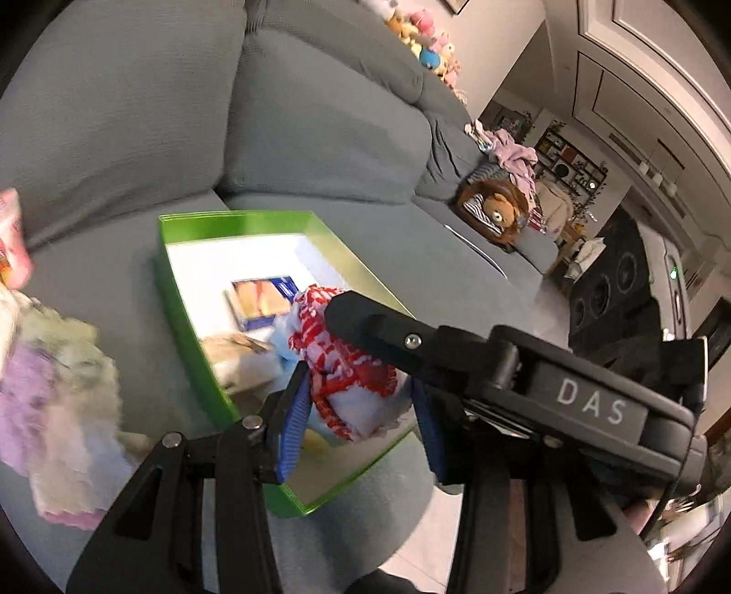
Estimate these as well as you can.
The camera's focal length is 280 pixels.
The depth of the grey sofa at column 319, row 114 is 442 mm.
The z-distance from the camera to the green box at column 182, row 320 is 166 mm.
The distance between the lens and the point at column 148, row 169 is 261 mm.
In camera coordinates, the point at column 304, row 128 has a depth of 438 mm.
A string stretched from the grey sofa at column 319, row 114 to the point at column 304, row 128 would measure 44 mm.
The distance between the lens and the point at column 402, row 444 is 246 mm.
